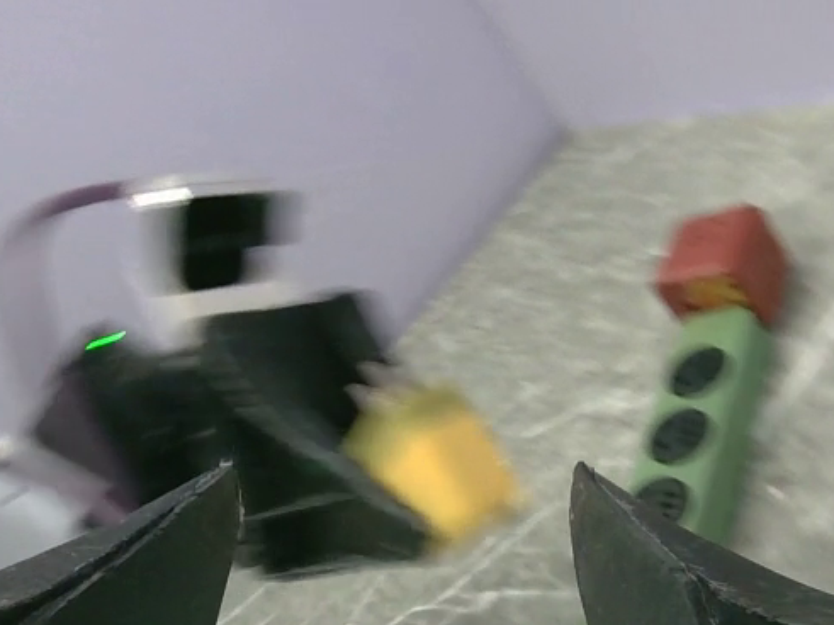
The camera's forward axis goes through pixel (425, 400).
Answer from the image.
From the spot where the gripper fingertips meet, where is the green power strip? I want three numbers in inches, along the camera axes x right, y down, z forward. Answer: 5.5, 0.8, 7.5
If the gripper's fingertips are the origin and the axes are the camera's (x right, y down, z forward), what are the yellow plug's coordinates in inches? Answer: 0.2, -0.3, 1.7
